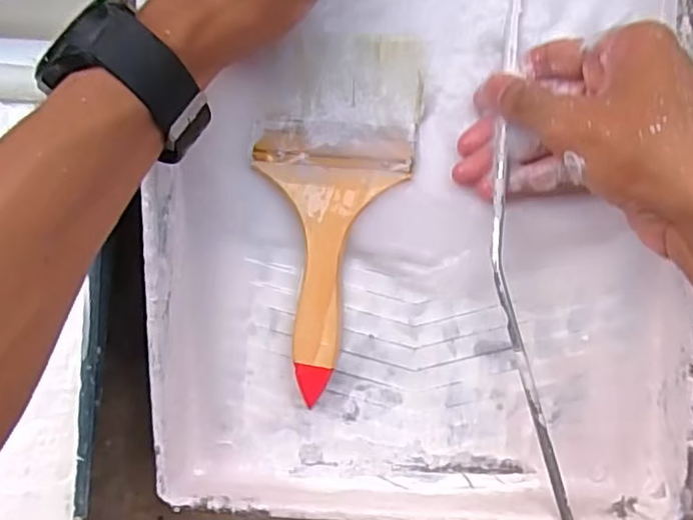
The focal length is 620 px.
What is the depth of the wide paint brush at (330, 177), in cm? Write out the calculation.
Edges: (416, 39), (297, 384)
Actual span across the line of sight ≈ 19.7 cm
Span in pixels = √((416 - 297)² + (384 - 39)²) = 365 px
Distance = focal length × actual span / span in pixels = 620 × 19.7 / 365 = 33.5 cm
